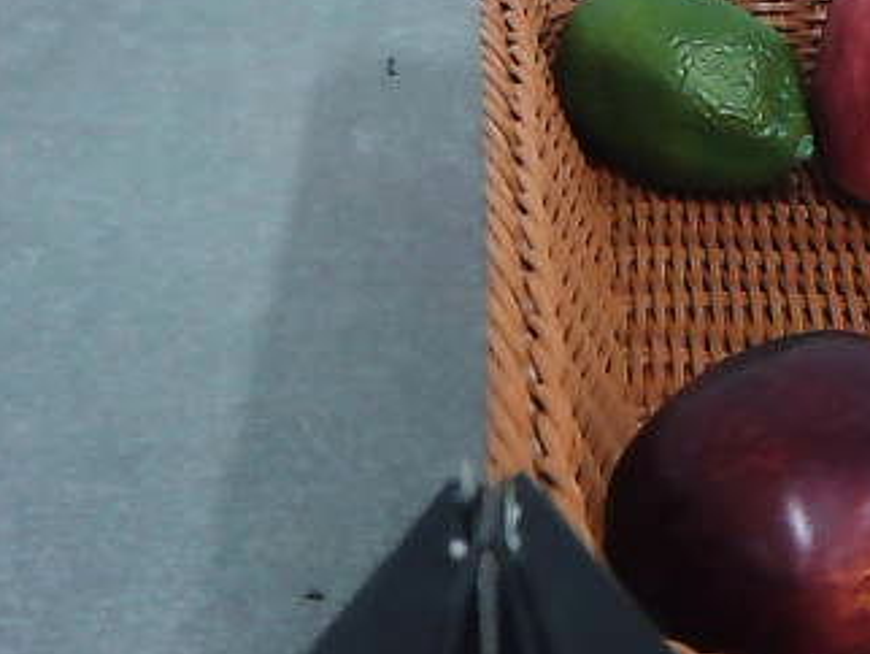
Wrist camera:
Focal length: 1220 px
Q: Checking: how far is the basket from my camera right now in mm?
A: roughly 245 millimetres
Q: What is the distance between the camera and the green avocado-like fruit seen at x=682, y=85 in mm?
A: roughly 346 millimetres
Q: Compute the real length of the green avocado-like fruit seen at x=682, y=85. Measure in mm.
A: roughly 81 millimetres
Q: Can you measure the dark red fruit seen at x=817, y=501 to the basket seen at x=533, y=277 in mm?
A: roughly 73 millimetres
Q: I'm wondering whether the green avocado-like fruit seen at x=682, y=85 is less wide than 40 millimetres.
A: no
